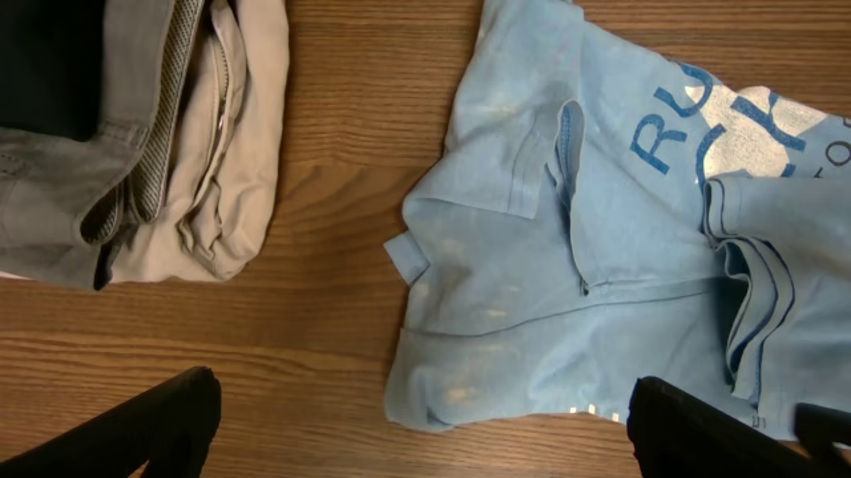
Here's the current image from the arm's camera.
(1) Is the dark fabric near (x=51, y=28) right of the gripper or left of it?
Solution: left
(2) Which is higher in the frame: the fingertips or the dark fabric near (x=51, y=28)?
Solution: the dark fabric near (x=51, y=28)
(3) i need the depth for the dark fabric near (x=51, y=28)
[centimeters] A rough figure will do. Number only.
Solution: 17
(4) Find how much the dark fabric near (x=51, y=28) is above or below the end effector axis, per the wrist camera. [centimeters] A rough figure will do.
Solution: 7 up
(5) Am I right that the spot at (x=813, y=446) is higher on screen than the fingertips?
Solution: no
